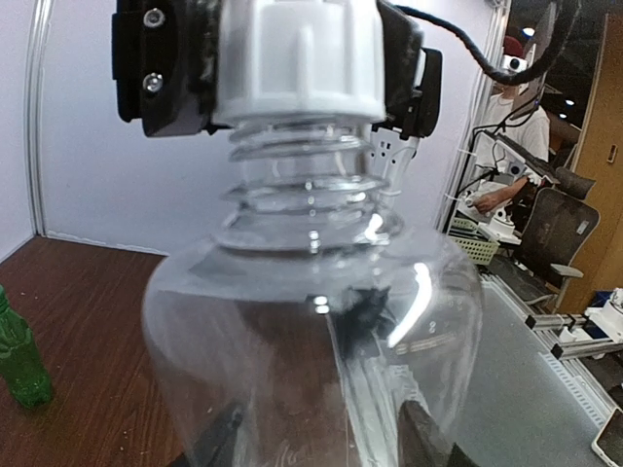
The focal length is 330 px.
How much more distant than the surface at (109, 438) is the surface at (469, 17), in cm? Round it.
28 cm
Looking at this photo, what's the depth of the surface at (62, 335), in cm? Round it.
38 cm
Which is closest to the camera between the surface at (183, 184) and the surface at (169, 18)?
the surface at (169, 18)
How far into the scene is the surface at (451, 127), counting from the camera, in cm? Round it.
67 cm
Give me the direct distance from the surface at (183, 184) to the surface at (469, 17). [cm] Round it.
74 cm
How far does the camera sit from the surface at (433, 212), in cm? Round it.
75 cm
